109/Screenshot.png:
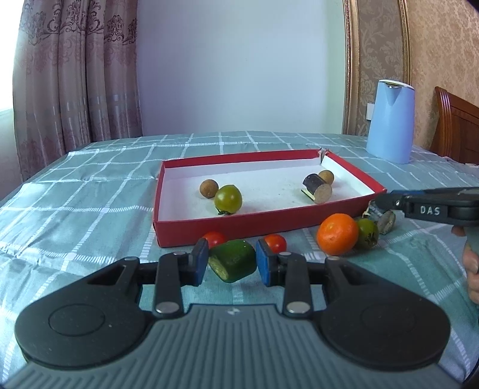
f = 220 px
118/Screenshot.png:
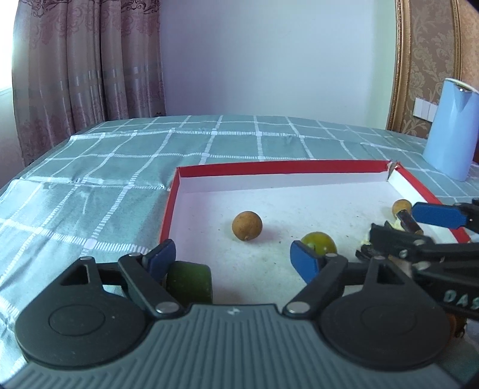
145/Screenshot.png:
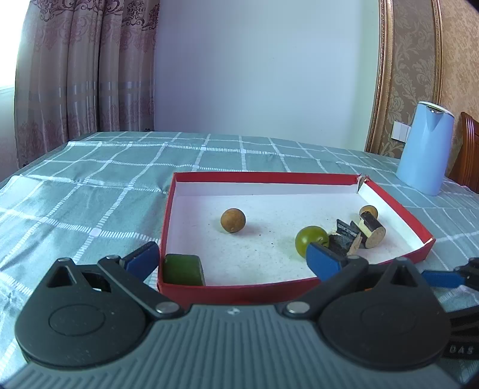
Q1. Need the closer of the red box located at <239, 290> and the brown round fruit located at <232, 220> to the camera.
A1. red box

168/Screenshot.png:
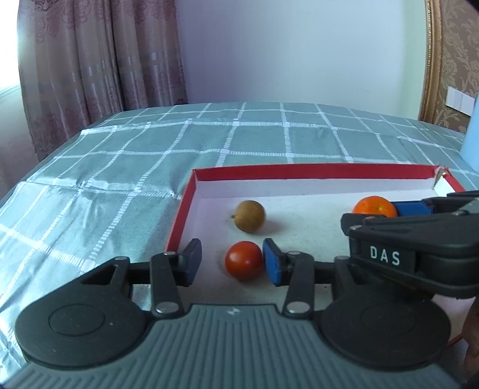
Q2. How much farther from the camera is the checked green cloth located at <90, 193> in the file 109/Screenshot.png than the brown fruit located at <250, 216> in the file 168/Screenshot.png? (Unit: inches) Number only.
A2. 5.8

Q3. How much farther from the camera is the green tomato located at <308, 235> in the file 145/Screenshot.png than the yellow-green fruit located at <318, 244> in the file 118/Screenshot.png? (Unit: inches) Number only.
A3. 2.2

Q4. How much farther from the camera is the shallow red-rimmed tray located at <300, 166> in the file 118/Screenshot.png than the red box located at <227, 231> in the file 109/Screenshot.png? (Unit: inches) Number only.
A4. 1.8

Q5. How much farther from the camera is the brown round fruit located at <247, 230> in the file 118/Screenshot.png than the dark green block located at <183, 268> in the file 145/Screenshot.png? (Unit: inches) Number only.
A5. 1.5

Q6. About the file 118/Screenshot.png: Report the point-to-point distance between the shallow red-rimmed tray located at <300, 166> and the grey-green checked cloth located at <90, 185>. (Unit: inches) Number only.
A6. 11.4

